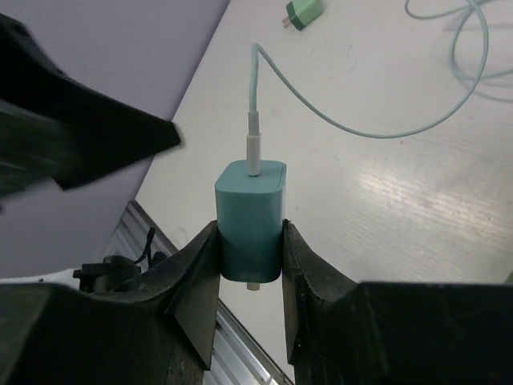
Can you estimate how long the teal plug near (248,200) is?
4.4 centimetres
